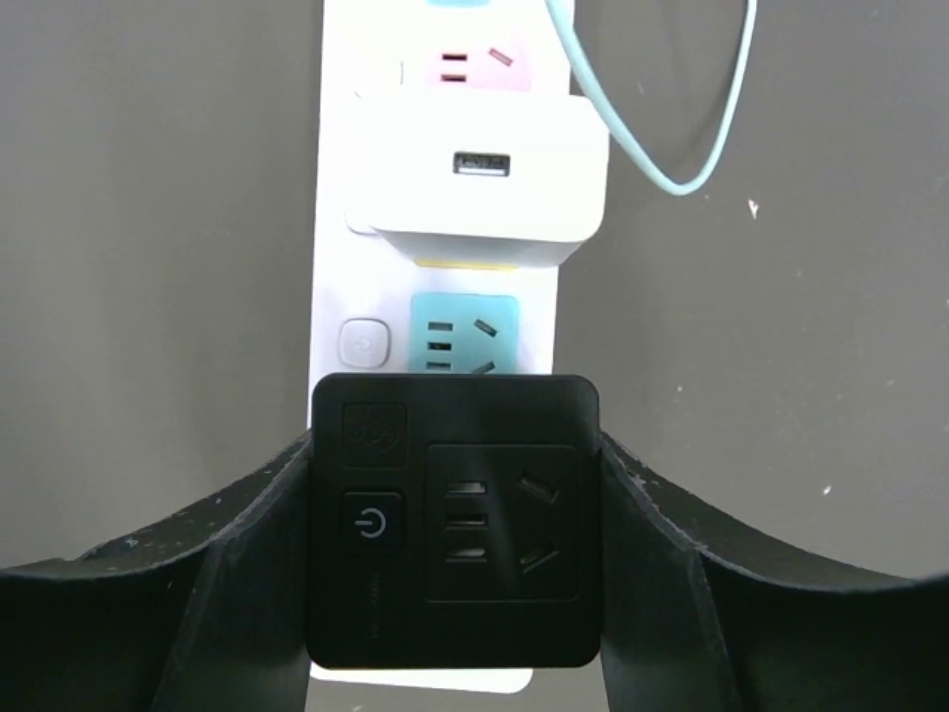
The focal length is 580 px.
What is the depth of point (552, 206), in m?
0.115
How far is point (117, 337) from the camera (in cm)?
20.8
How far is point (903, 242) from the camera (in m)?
0.202
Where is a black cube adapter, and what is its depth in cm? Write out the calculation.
Position in the image: (455, 482)
Opposite edges: (454, 376), (454, 668)
Span in the image = 668 − 376 = 292 px
Actual span ≈ 5.7 cm
Distance from the camera = focal length × actual span ÷ span in the image = 580 × 5.7 ÷ 292 = 11.3 cm
